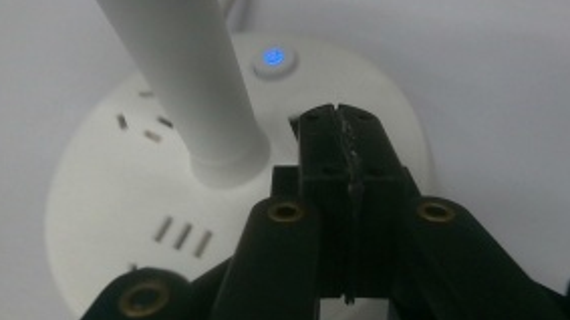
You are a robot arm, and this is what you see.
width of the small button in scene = 1.6 centimeters
